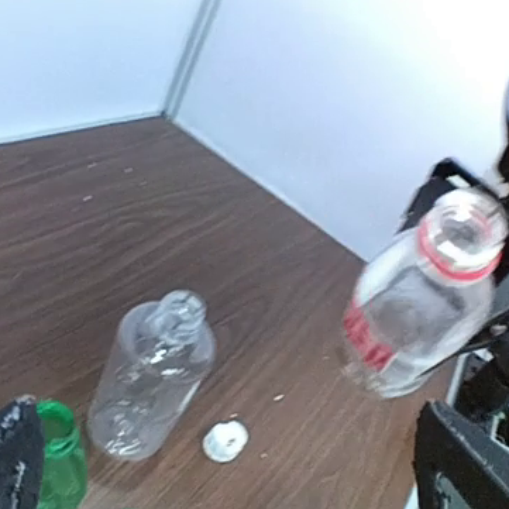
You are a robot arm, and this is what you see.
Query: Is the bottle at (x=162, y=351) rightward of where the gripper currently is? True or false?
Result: False.
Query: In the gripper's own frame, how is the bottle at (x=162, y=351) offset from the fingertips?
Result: 4.1 cm left / 12.6 cm down / 15.3 cm forward.
